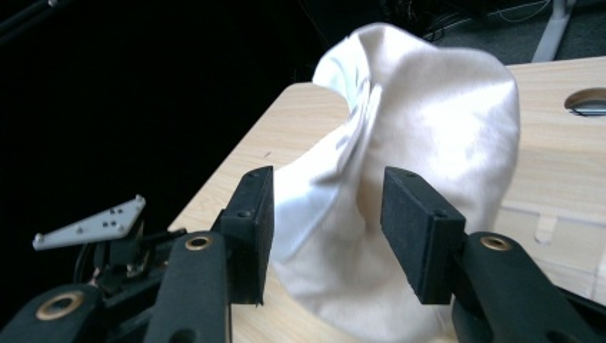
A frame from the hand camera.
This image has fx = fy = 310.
1. camera to point (530,170) distance pls
0.322 metres
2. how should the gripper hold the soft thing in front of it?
pinch a fold gently
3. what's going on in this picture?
a black two-fingered gripper is in front of a white cloth above a light wooden table, with a dark area off to the left.
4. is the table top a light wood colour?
yes, it's light wood
5. From where this photo was taken, how far away is the point near (429,122)?
0.162 metres
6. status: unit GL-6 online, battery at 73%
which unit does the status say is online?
the unit online is GL-6.
